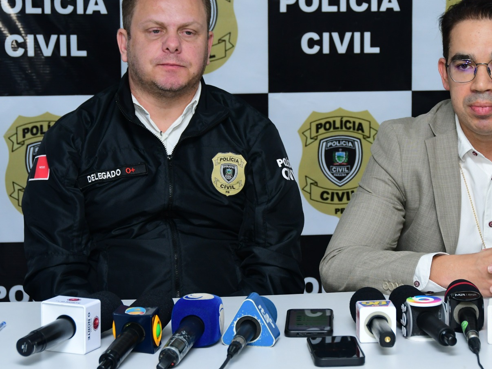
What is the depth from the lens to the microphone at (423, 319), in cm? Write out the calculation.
Edge pixels: (393, 290), (455, 344)
Actual size across the line of sight ≈ 12.8 cm
Size in the image = √((455 - 393)² + (344 - 290)²) = 82 px
Focal length ≈ 1780 px
Depth = focal length · actual size / size in the image = 1780 · 12.8 / 82 = 277.9 cm
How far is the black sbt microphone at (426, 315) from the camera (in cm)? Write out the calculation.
Edge pixels: (393, 290), (455, 343)
Actual size across the line of sight ≈ 12.8 cm
Size in the image = √((455 - 393)² + (343 - 290)²) = 82 px
Depth = focal length · actual size / size in the image = 1780 · 12.8 / 82 = 277.9 cm
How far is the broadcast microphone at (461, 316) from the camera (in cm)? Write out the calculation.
Edge pixels: (471, 282), (471, 350)
Actual size across the line of sight ≈ 10.6 cm
Size in the image = 350 - 282 = 68 px
Depth = focal length · actual size / size in the image = 1780 · 10.6 / 68 = 277.5 cm
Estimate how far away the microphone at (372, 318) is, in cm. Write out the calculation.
Edge pixels: (372, 287), (372, 342)
Actual size across the line of sight ≈ 8.5 cm
Size in the image = 342 - 287 = 55 px
Depth = focal length · actual size / size in the image = 1780 · 8.5 / 55 = 275.1 cm
